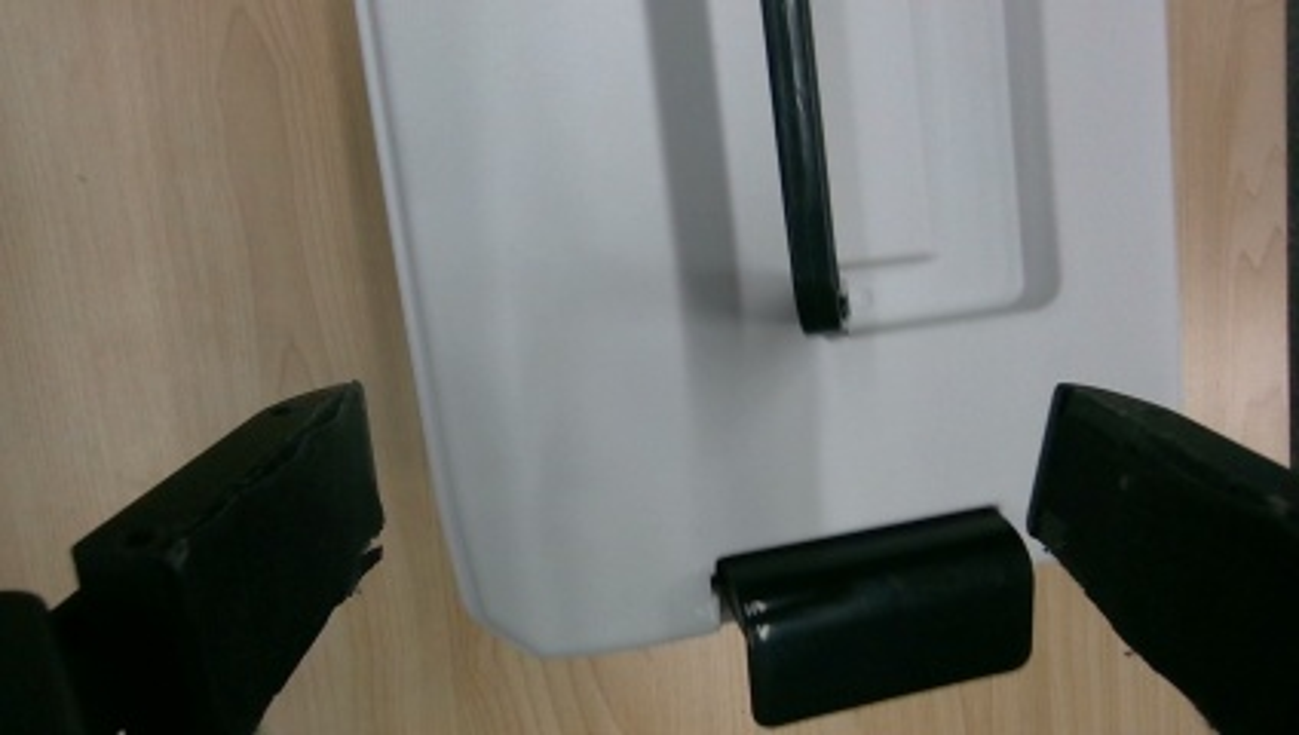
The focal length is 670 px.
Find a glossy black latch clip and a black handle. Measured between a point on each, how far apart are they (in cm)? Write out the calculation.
Glossy black latch clip: pixel (880, 614), depth ≈ 13.9 cm
Black handle: pixel (801, 188), depth ≈ 12.7 cm
Gap in the image plane ≈ 8.8 cm
Depth gap = 13.9 - 12.7 = 1.2 cm
Distance = √(gap in the image plane² + depth gap²) = √(8.8² + 1.2²) = 8.9 cm
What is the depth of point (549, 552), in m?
0.138
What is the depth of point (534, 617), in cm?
13.9
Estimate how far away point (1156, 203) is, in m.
0.158
